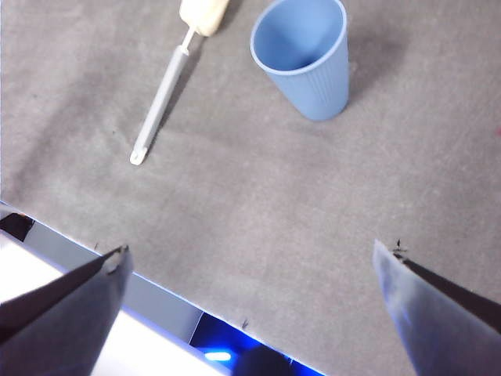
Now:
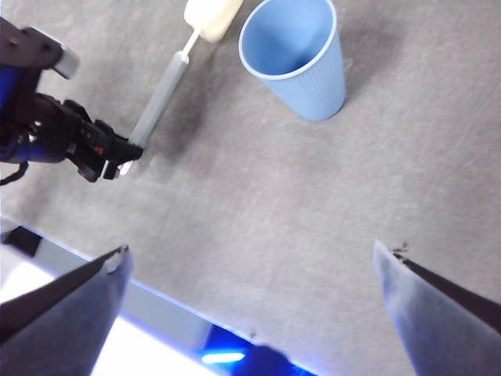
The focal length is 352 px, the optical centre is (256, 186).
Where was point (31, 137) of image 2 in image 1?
moved
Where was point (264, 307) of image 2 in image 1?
[258, 298]
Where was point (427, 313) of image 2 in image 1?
on the gripper
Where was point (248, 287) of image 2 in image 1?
[243, 278]
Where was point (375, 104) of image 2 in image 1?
[376, 107]
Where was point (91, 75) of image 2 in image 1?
[97, 65]
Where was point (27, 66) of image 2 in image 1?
moved
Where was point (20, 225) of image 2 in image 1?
[14, 212]
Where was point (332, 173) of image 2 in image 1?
[331, 171]
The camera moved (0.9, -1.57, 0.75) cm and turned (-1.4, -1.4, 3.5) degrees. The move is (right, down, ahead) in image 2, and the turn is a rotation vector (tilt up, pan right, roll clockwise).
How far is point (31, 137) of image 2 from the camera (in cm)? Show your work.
In image 1: it moved, so can't triangulate
Depth by eye ~ 30.8 cm
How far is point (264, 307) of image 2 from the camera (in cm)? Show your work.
In image 1: (258, 298)
Lens distortion: small
Without the rotation = (258, 298) rotated by (1.4, 1.4, -3.5) degrees = (273, 288)
Shift in y = 288 - 307 = -19 px
Pixels from centre = 288 - 186 = 102 px
Depth = (focal length * move down - pixels from centre * move ahead) / shift = (352 * (-1.57) - 102 * 0.75) / (-19) = (-552.64 - 76.5) / (-19) = -629.14 / (-19) = 33.1 cm
